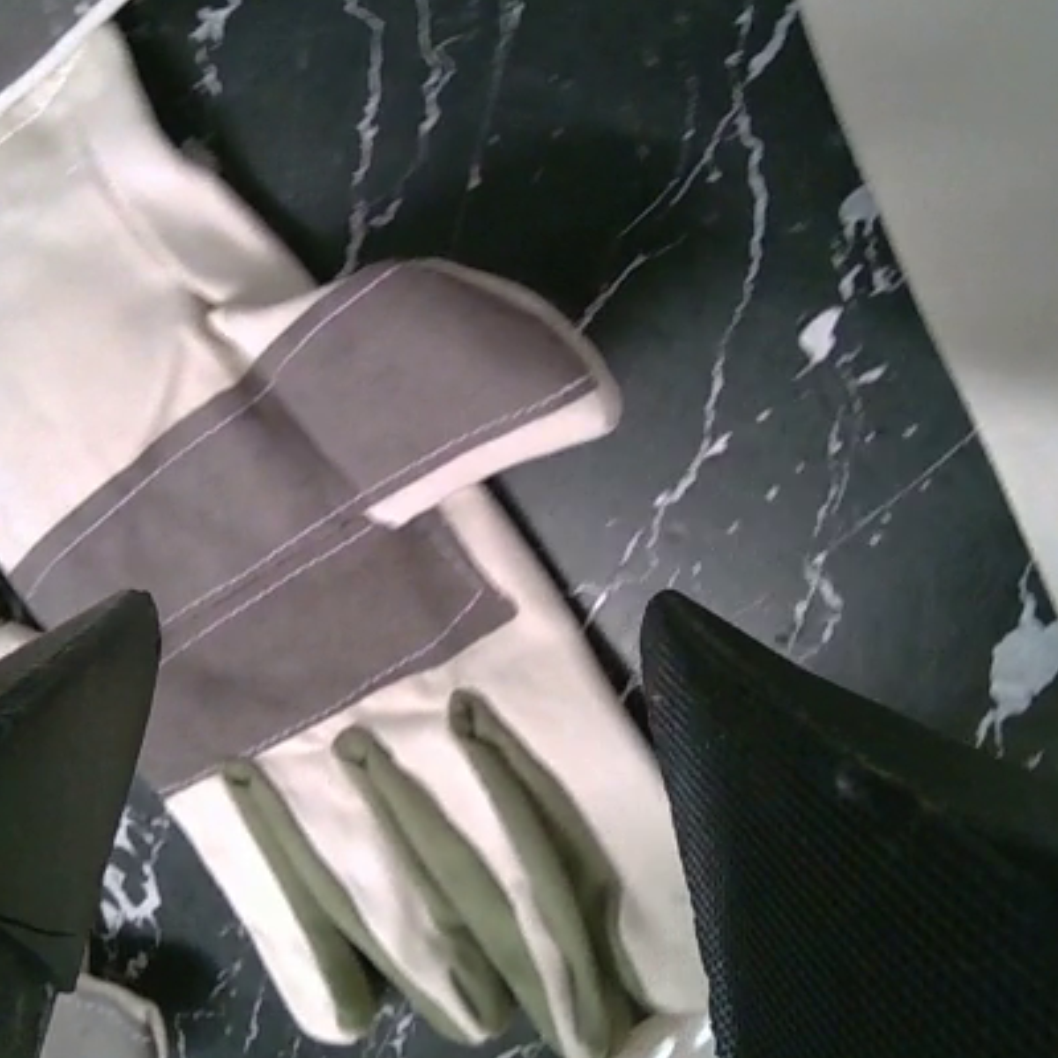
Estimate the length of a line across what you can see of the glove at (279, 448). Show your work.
Real size ≈ 24.0 cm
Edge pixels: (34, 93), (669, 1011)
Size in pixels = √((669 - 34)² + (1011 - 93)²) = 1116 px
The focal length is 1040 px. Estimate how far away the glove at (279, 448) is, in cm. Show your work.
Distance from the camera = focal length × real size / size in pixels = 1040 × 24.0 / 1116 = 22.4 cm
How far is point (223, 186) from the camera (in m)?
0.215
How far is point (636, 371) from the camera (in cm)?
19.6
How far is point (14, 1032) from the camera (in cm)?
9.5
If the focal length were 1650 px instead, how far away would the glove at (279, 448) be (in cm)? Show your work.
Distance from the camera = focal length × real size / size in pixels = 1650 × 24.0 / 1116 = 35.5 cm
